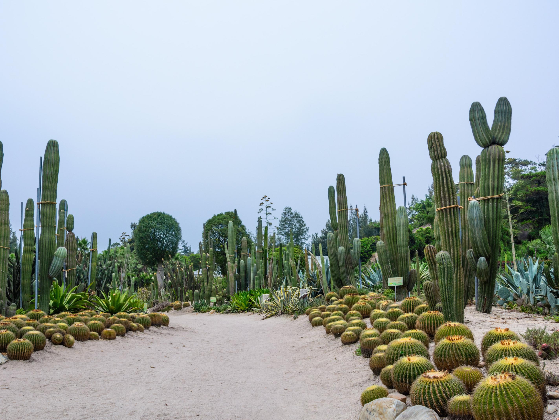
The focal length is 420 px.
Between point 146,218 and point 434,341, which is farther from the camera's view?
point 146,218

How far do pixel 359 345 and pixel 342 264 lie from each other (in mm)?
5249

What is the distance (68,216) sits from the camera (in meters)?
12.7

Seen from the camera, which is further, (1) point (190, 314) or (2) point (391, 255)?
(1) point (190, 314)

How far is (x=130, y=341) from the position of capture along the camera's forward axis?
8930 millimetres

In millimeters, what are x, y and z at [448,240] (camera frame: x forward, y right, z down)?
(6676, 2660, 473)

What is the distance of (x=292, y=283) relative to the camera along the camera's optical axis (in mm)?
15375

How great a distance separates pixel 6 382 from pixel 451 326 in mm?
5659

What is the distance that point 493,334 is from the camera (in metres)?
4.53

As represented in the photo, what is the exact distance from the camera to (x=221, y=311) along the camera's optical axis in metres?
16.7

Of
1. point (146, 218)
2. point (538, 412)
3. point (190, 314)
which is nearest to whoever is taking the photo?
point (538, 412)

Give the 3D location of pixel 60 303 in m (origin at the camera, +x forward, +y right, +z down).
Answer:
(10.39, -5.36, 2.28)

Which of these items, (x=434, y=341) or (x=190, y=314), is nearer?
(x=434, y=341)

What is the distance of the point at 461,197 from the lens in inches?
372

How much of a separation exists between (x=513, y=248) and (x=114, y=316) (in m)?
16.6

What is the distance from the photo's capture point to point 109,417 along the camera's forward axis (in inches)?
171

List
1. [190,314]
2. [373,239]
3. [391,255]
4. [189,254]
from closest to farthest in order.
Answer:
[391,255] < [190,314] < [373,239] < [189,254]

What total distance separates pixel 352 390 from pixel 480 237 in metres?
3.63

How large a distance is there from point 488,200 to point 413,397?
16.2 ft

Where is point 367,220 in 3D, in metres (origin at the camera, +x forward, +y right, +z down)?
(74.12, 15.31, 1.86)

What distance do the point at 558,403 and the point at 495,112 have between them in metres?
5.58

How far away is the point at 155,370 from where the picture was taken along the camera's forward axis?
663cm

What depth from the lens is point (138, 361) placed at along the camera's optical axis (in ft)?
23.7
